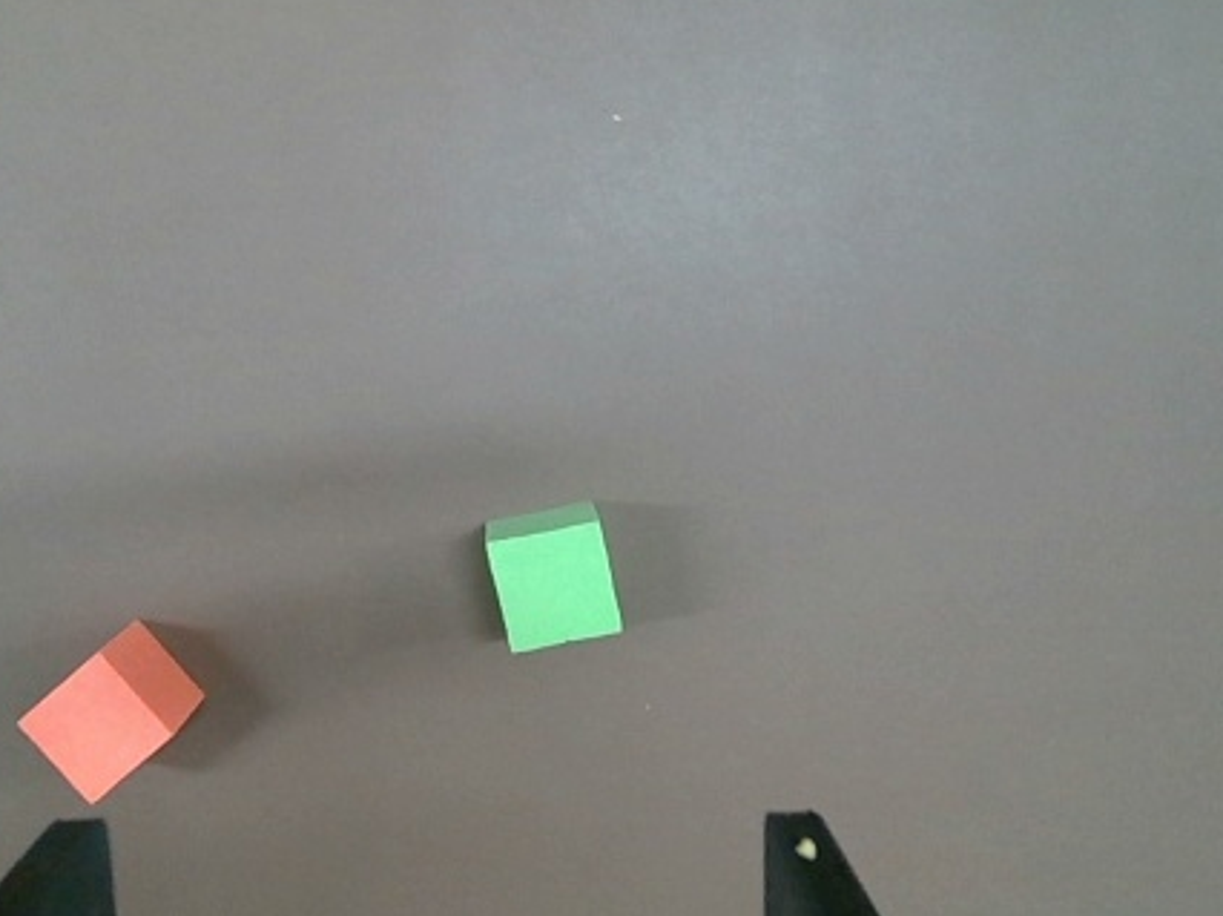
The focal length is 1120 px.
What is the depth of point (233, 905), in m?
0.653
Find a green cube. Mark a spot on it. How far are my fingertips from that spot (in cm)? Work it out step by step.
Where the fingertips would meet: pixel (441, 831), depth ≈ 16.4 cm
Green cube: pixel (549, 558), depth ≈ 56.4 cm
Ahead = object depth − fingertip depth = 56.4 − 16.4 = 40.0 cm
Right of the fingertips ≈ 2.8 cm
Down from the fingertips ≈ 0.7 cm
Distance = √(ahead² + right² + down²) = √(40.0² + 2.8² + 0.7²) = 40.1 cm
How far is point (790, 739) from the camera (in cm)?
63.4
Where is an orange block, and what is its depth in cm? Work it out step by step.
Position in the image: (122, 707)
Edge pixels: (77, 669), (150, 754)
Apparent size = √((150 − 77)² + (754 − 669)²) = 112 px
Actual size ≈ 5.8 cm
Depth = focal length × actual size ÷ apparent size = 1120 × 5.8 ÷ 112 = 58.0 cm
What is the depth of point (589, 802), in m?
0.640
